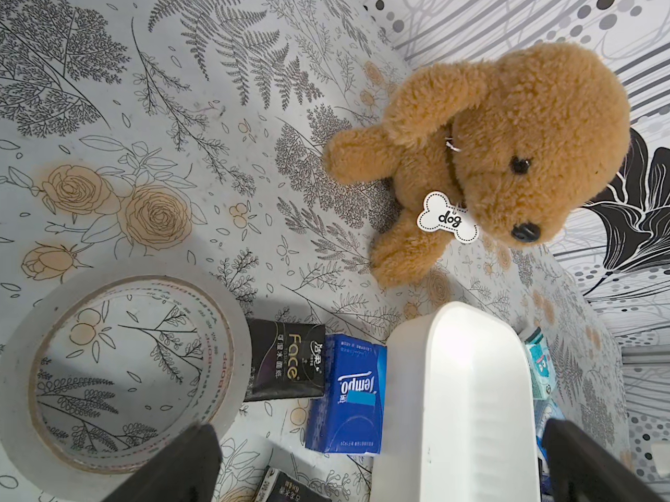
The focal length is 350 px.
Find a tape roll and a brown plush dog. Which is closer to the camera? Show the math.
Tape roll: at (125, 358), depth ≈ 19.5 cm
Brown plush dog: at (529, 114), depth ≈ 21.5 cm
Comparison: 19.5 < 21.5
Answer: tape roll
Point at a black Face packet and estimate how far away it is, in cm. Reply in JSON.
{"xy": [285, 373], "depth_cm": 22.8}
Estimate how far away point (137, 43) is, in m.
0.240
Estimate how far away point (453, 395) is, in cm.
37.0
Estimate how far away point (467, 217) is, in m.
0.290
